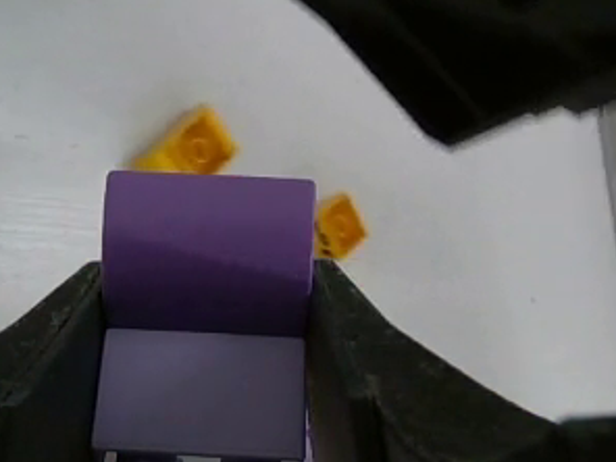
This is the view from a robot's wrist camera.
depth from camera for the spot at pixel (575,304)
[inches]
about 29.0 inches
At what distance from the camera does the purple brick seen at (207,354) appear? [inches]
about 4.9 inches
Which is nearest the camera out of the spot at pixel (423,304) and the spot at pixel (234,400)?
the spot at pixel (234,400)
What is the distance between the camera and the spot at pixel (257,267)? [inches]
about 4.9 inches
